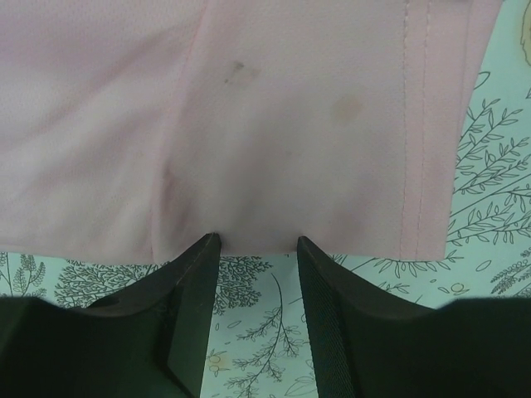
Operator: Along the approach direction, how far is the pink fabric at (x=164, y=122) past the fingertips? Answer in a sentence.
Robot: Only counting the approach direction, the pink fabric at (x=164, y=122) is forward of the fingertip plane by 2.0cm.
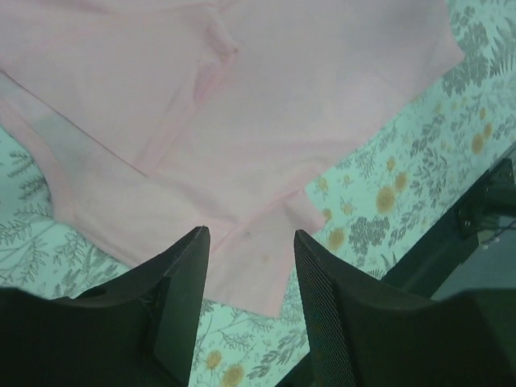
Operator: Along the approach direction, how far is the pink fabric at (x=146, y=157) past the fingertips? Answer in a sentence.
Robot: Only counting the approach direction, the pink fabric at (x=146, y=157) is forward of the fingertip plane by 13.3cm.
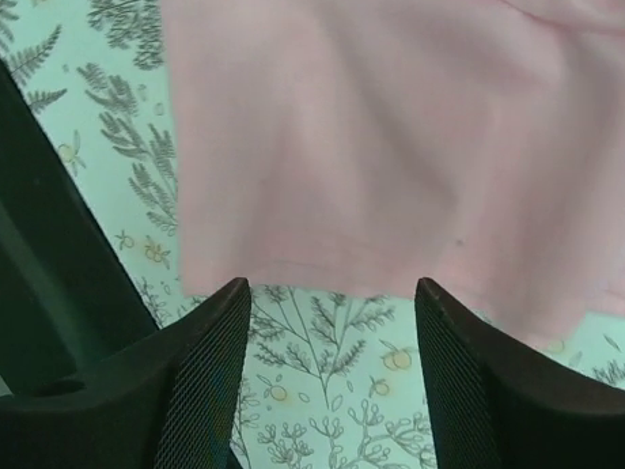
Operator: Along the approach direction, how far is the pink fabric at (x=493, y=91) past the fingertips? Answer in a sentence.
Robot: Only counting the approach direction, the pink fabric at (x=493, y=91) is forward of the fingertip plane by 8.8cm.
